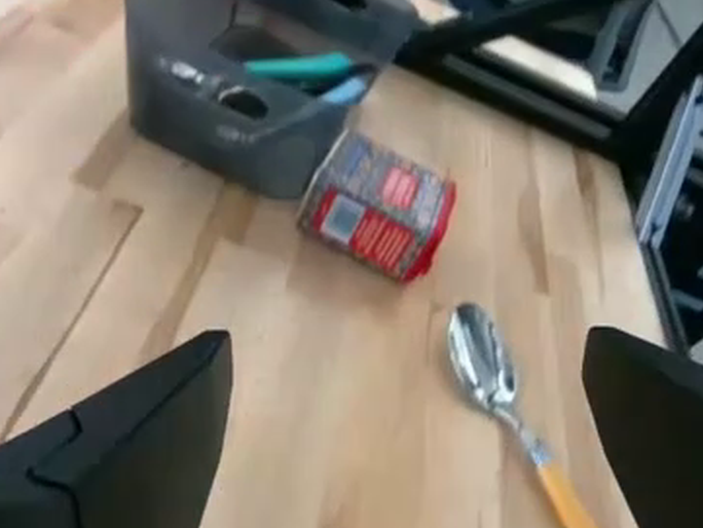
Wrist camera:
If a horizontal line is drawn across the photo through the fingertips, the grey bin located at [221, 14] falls above it.
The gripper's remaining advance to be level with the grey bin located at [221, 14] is 389mm.
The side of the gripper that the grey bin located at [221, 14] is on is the left.
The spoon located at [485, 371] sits 352mm from the camera.
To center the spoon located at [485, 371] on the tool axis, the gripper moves 63mm right and 132mm down.
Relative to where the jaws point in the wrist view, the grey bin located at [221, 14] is 56mm up.
